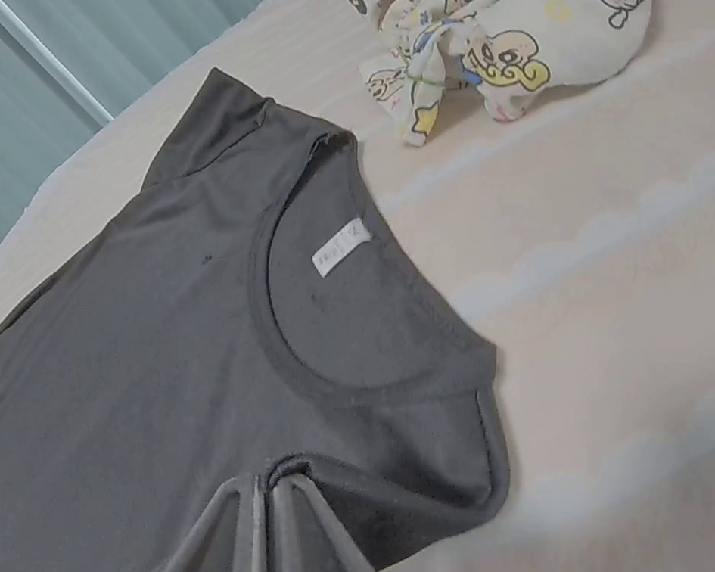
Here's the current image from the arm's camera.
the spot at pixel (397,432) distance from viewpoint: 5.0 in
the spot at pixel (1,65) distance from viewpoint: 40.4 in
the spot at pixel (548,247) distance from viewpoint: 6.0 in
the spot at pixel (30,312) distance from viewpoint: 13.9 in
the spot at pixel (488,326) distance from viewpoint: 5.7 in
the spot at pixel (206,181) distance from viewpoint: 12.4 in
